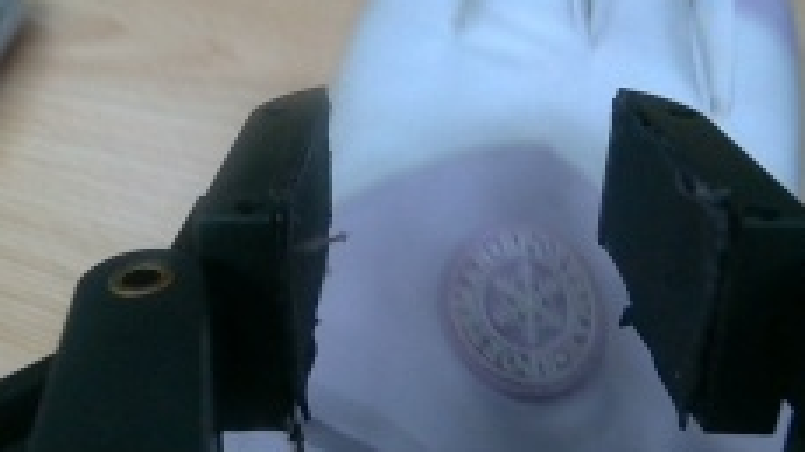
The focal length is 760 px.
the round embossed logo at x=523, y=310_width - 2.6 centimetres
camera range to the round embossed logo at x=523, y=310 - 13.2 centimetres
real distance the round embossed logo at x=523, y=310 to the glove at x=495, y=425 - 2.0 centimetres
